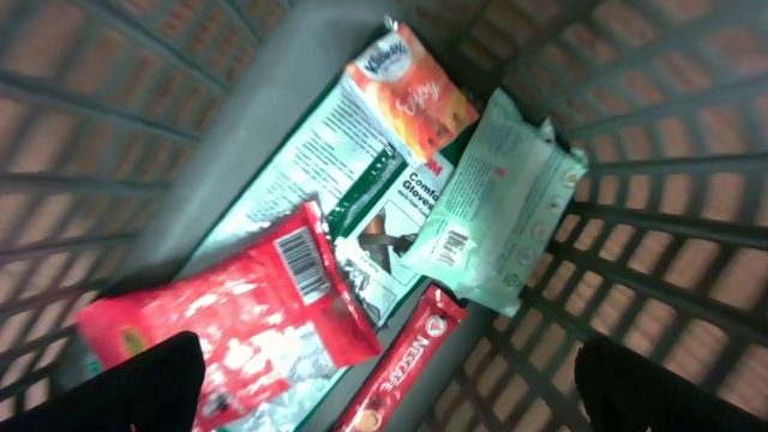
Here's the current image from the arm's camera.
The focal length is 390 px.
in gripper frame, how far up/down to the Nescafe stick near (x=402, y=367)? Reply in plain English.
The gripper's vertical error to the Nescafe stick near (x=402, y=367), expressed in its own frame, is 0.146 m down.
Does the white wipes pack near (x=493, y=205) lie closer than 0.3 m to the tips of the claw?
yes
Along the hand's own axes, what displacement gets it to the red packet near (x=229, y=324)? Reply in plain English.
The fingertips will meet the red packet near (x=229, y=324) after a gripper-frame move of 0.092 m to the left, 0.086 m down and 0.107 m forward.
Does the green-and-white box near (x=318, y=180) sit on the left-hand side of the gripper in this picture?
yes
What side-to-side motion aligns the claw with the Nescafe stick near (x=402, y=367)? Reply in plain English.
0.012 m to the right, more or less.
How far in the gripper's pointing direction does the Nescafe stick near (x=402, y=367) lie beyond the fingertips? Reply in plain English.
Roughly 0.131 m ahead of the tips.
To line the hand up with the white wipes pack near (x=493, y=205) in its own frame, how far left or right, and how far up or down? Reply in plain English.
Move the gripper 0.070 m to the right and 0.033 m down.
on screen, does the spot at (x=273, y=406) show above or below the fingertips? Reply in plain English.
The spot at (x=273, y=406) appears below the fingertips in the frame.
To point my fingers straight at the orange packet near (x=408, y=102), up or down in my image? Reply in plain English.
Up from the camera's view.
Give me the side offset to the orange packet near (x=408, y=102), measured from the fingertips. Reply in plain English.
0.013 m to the right, roughly.
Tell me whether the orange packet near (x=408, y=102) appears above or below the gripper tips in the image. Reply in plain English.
In the image, the orange packet near (x=408, y=102) is above the gripper tips.
